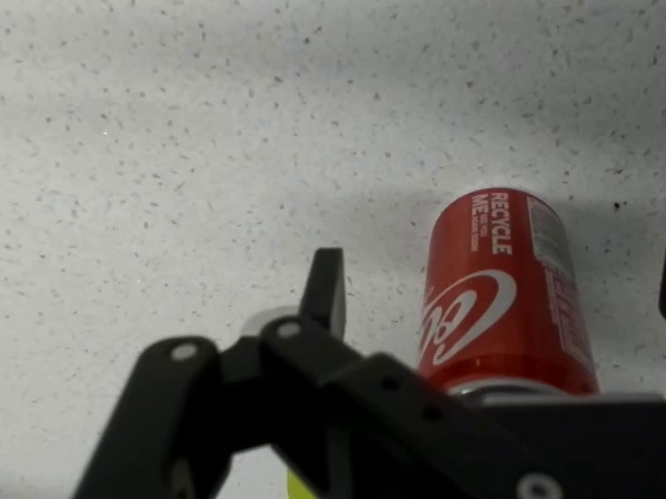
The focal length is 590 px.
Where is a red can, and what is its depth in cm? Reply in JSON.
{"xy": [503, 343], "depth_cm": 16.7}
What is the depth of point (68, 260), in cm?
29.3
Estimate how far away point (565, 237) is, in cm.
23.6
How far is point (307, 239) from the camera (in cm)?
27.0
